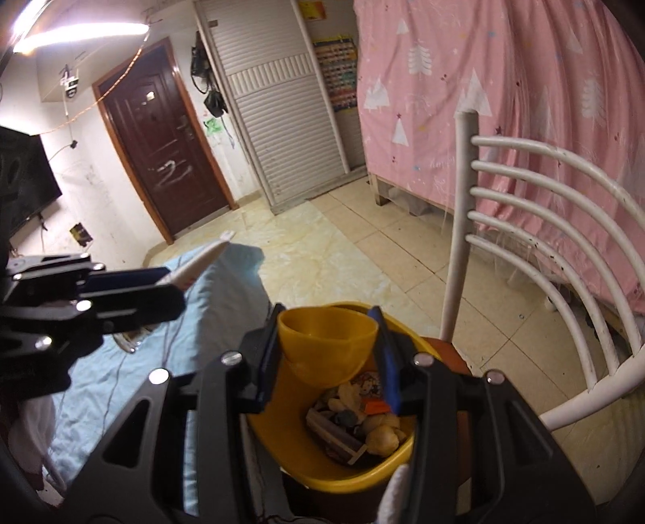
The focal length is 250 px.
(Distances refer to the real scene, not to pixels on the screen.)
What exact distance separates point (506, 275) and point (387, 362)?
111.3 centimetres

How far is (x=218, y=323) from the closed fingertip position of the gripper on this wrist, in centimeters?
16.9

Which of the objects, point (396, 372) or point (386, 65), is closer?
point (396, 372)

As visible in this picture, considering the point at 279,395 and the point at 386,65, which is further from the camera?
the point at 386,65

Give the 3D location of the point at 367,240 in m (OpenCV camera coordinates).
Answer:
(0.244, -0.082, 1.475)

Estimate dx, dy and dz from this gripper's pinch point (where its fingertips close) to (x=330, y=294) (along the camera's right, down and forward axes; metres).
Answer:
(0.017, 0.162, 1.098)

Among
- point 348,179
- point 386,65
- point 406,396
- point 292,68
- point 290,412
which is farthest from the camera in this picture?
point 348,179

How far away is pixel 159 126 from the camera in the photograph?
5.771 ft

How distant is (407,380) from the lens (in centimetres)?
7.2

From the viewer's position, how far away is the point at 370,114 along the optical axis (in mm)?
1293

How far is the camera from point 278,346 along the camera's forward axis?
0.307 feet

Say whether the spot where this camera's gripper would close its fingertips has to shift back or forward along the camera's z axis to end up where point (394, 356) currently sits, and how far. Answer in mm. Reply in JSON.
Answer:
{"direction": "back", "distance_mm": 49}

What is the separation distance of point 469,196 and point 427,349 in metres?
0.204

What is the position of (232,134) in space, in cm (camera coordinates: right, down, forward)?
(-91.2, -115.4, 208.6)

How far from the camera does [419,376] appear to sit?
0.232ft

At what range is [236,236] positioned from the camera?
198.1 centimetres

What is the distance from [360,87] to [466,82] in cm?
73.5

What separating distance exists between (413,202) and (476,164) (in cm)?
129.7

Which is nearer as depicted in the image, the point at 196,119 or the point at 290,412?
the point at 290,412

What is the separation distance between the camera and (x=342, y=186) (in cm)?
213.7

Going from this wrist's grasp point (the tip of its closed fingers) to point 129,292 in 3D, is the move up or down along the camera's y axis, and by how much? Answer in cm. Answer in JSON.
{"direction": "up", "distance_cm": 2.1}

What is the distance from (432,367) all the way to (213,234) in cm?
236.4

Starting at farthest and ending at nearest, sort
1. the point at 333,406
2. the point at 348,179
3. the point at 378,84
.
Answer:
the point at 348,179, the point at 378,84, the point at 333,406

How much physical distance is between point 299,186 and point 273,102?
744 mm

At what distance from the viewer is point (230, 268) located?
34.3 centimetres

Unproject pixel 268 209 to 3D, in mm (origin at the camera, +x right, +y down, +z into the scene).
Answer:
(-530, -403, 2195)

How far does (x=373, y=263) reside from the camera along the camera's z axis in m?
1.305
